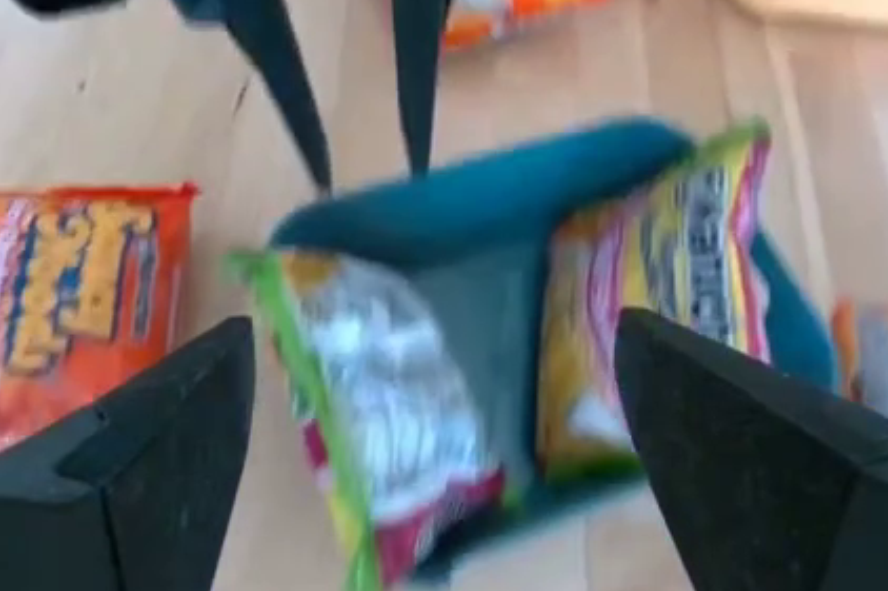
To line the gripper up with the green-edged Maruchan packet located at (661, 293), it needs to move 10.2 centimeters right.
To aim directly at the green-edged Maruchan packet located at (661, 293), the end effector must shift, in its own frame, down.
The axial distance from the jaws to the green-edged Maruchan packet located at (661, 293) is 13.8 centimeters.
